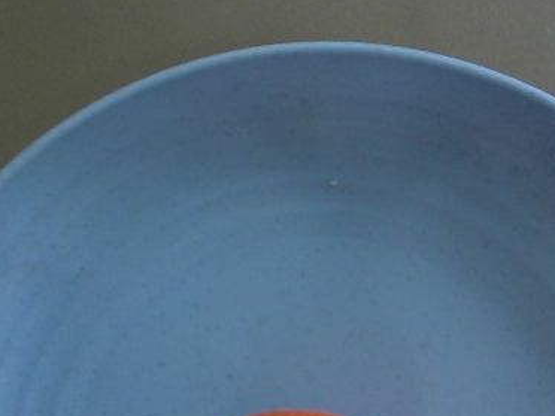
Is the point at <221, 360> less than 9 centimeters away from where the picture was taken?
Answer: no
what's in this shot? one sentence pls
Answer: A close view of a blue, shallow dish on a brownish-grey surface, with a bit of something orange-red showing at the bottom edge.
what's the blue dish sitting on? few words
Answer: a plain brownish-grey surface
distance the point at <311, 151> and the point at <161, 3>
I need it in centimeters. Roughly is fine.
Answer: That's roughly 6 centimeters.
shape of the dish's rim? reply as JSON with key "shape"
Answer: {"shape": "round"}
